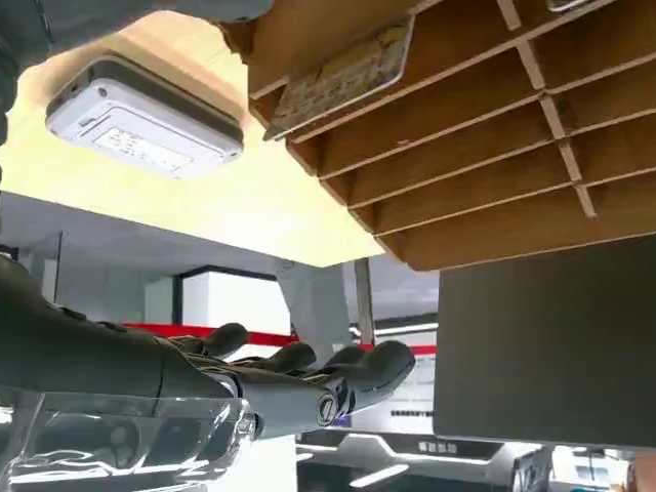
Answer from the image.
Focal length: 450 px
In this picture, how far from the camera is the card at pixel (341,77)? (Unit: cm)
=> 14.6 cm
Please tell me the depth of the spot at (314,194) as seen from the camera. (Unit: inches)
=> 19.3 in
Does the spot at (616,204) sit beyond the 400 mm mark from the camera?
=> no
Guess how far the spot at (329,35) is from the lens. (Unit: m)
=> 0.160 m
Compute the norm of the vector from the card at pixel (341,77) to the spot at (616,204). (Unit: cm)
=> 13.4 cm
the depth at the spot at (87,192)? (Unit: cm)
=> 43.0 cm
